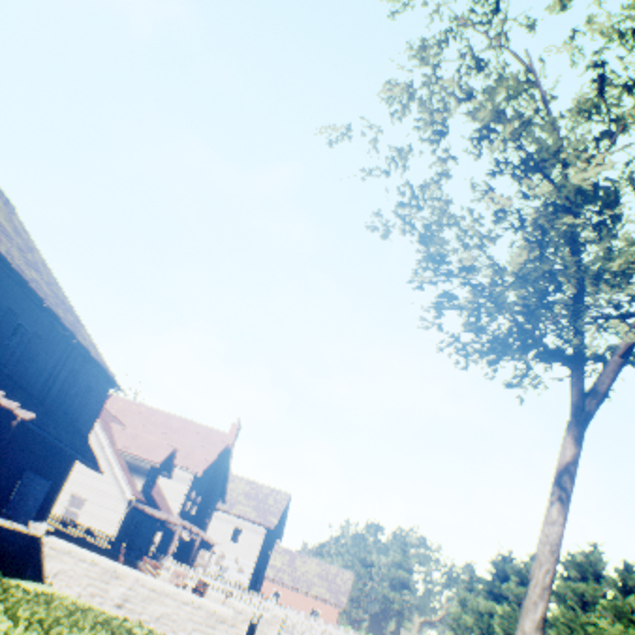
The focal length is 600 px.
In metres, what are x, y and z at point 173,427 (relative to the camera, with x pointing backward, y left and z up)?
(-46.79, 11.40, -8.59)

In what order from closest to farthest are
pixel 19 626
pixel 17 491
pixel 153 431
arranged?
1. pixel 19 626
2. pixel 17 491
3. pixel 153 431

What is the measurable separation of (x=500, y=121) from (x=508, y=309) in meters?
5.52

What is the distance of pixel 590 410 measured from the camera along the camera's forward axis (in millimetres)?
17343

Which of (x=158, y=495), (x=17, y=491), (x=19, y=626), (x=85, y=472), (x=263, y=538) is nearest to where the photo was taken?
(x=19, y=626)

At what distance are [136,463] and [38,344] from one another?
16.0 m

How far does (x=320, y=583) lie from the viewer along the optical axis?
75.5 m

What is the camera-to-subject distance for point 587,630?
4065cm

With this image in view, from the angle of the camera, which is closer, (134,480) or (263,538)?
(134,480)

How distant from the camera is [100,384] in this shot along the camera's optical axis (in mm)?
24669

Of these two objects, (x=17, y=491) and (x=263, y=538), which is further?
(x=263, y=538)

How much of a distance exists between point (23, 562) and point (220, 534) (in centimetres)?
4737

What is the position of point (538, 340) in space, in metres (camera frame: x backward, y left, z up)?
(-17.18, -6.06, -0.63)

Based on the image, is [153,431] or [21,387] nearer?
[21,387]

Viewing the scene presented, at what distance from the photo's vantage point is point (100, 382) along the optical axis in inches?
970

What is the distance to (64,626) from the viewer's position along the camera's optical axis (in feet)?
30.5

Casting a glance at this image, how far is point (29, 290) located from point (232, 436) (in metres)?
31.6

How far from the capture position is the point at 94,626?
31.8ft

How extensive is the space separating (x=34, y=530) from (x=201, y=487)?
107 feet

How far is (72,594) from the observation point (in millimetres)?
12797

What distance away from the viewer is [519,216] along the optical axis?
19583 millimetres

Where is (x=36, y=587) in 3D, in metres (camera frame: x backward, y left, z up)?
(-11.77, 5.61, -5.36)

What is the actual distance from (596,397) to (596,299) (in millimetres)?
6272
